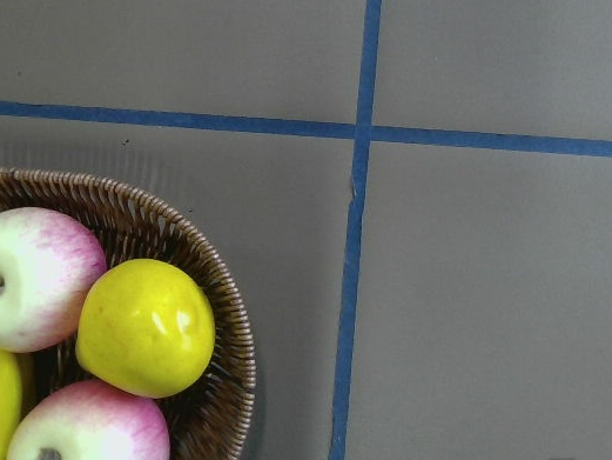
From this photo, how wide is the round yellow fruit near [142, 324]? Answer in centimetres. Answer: 7.3 centimetres
